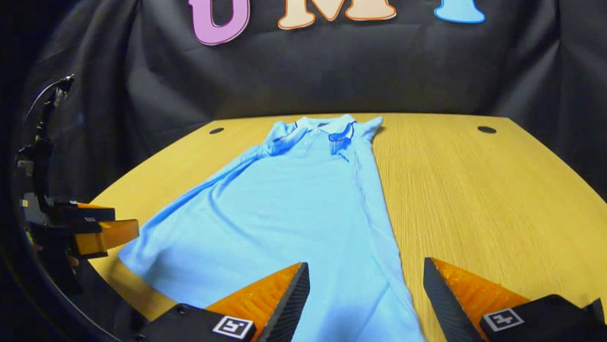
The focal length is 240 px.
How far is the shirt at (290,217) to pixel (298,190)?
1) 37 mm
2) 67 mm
2)
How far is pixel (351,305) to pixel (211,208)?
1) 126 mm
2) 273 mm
2)
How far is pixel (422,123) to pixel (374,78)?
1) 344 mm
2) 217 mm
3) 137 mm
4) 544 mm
2)
